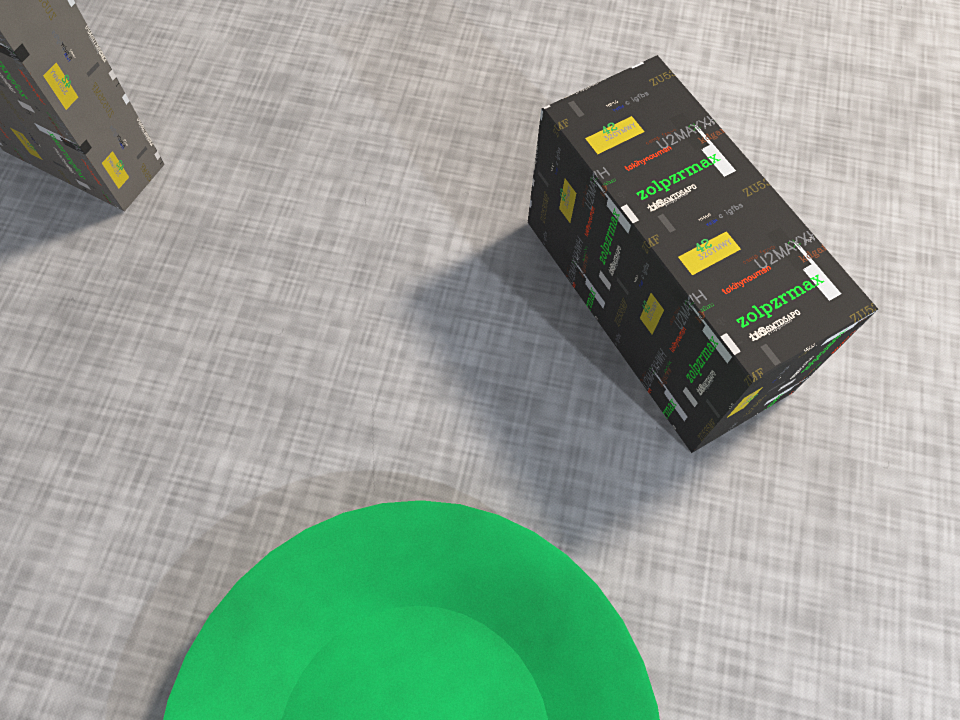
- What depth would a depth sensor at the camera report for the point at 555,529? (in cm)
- 38.4 centimetres
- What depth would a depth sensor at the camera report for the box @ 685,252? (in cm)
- 33.6 centimetres
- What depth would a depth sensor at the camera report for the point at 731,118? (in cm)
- 48.5 centimetres
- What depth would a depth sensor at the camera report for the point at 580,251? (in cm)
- 40.4 centimetres
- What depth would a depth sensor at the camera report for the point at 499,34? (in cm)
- 50.9 centimetres
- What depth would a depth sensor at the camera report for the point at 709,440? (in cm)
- 39.4 centimetres
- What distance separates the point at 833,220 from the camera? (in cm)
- 45.7 centimetres
